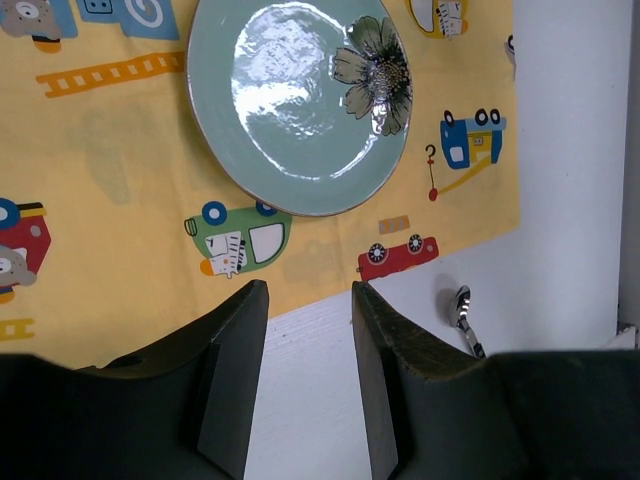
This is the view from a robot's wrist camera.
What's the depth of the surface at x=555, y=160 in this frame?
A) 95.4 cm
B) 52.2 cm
B
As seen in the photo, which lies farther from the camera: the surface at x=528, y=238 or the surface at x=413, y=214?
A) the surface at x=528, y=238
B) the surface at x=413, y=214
A
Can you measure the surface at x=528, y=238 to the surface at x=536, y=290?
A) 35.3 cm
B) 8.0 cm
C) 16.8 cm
B
